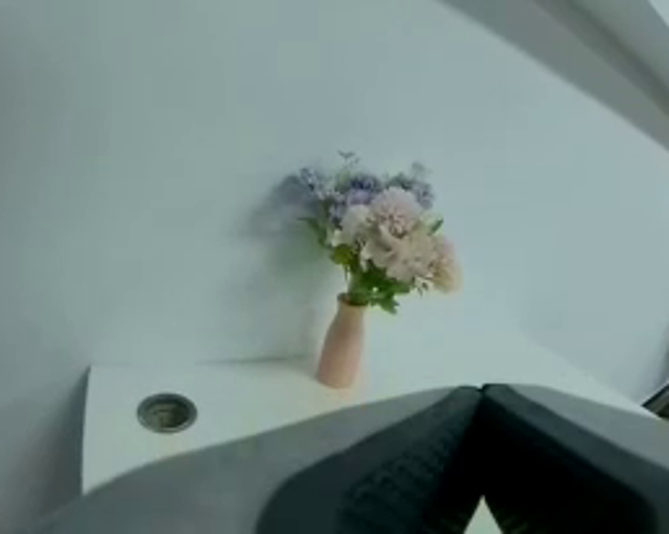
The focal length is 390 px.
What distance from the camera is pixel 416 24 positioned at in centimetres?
47.8

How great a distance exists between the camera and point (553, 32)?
1.828ft

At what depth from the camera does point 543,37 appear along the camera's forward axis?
1.818 feet

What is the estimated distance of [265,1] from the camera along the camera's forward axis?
413 mm

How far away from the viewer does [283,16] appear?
0.427 metres

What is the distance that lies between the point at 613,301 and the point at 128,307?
1.220m

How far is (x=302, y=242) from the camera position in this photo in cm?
55.9

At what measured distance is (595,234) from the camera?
843mm

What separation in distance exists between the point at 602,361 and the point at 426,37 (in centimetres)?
123.5

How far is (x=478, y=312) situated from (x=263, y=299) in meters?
0.425

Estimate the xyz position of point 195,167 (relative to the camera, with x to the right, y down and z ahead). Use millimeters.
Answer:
(-166, -111, 471)

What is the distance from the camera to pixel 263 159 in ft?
1.620

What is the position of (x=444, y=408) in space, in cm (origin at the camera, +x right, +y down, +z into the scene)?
(2.7, 3.8, 9.9)

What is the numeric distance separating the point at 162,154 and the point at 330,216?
20.5 cm

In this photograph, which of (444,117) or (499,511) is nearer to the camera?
(499,511)

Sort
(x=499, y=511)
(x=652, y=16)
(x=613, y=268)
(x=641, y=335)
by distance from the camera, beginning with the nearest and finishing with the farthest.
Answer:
(x=499, y=511) < (x=652, y=16) < (x=613, y=268) < (x=641, y=335)

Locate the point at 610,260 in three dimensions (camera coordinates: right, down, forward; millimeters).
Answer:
(767, 4, 924)

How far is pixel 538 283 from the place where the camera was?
0.807 metres

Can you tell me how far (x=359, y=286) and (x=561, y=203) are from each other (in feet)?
1.775

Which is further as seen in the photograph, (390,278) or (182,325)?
(182,325)

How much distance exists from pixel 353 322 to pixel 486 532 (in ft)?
0.995

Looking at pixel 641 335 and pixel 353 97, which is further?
pixel 641 335

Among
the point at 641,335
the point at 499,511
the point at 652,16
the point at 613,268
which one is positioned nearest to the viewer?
the point at 499,511
